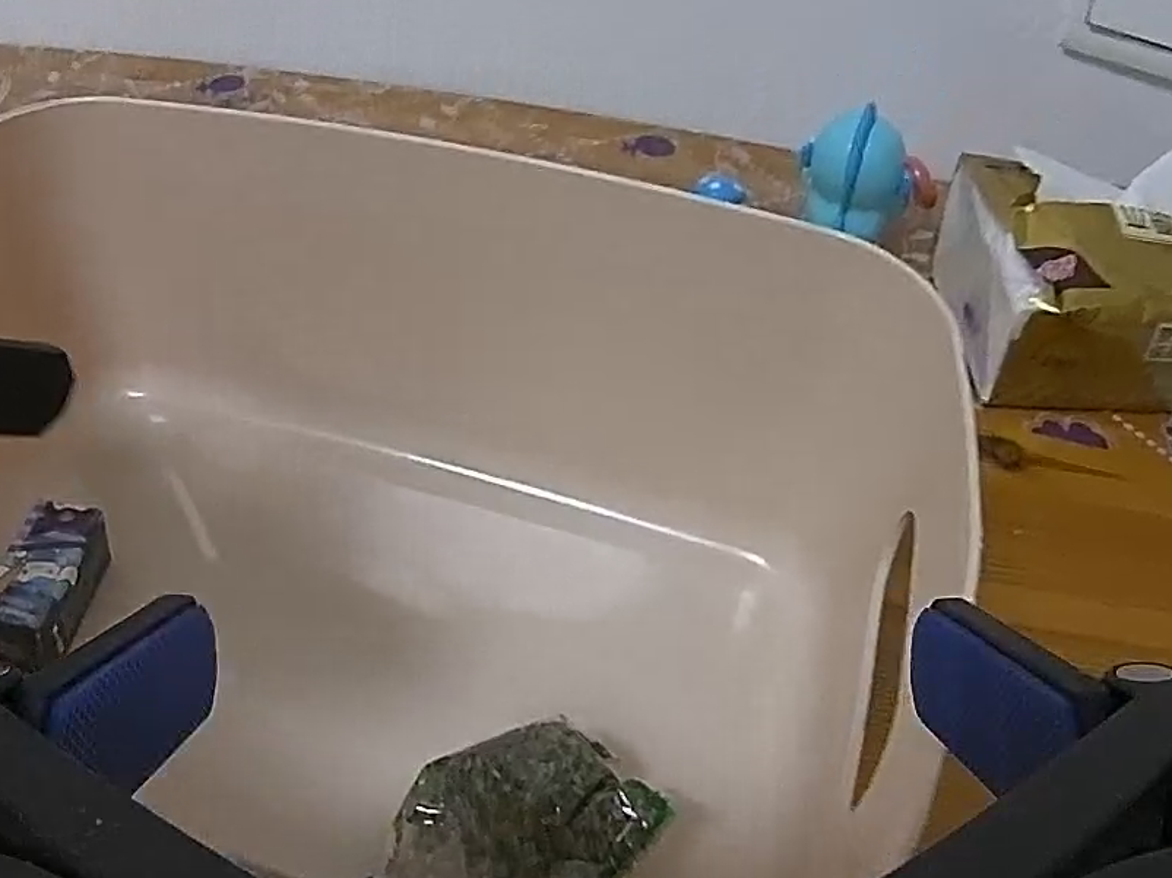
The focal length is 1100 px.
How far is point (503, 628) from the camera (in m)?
0.321
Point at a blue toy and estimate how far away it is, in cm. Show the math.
Pixel: (860, 168)
Opposite edges: (818, 131), (889, 223)
Apparent size = sqrt((889 - 818)**2 + (223 - 131)**2) = 116 px
True size ~ 5.2 cm
Depth = focal length * true size / apparent size = 1100 * 5.2 / 116 = 49.3 cm
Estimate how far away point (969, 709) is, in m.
0.115
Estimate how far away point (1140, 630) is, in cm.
33.3
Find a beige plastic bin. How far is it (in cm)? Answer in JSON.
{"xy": [478, 439], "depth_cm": 36.1}
